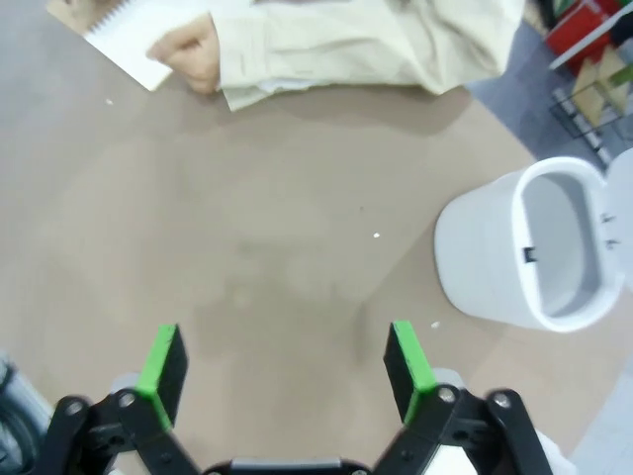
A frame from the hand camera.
How far away from the viewer does the point at x=36, y=79 sit? Answer in a sentence. The range from the camera to the point at x=36, y=79 is 12 inches.
Looking at this photo, what's the depth of the point at x=511, y=247? Answer in a sentence. Looking through the camera, the point at x=511, y=247 is about 9 inches away.
Find the depth of the point at x=356, y=263. Answer in a sentence. From where the picture was taken, the point at x=356, y=263 is about 13 inches away.
Which is nearer to us in this shot, the point at x=103, y=352 or the point at x=585, y=422? Answer in a sentence. Of the point at x=103, y=352 and the point at x=585, y=422, the lower depth value goes to the point at x=103, y=352.
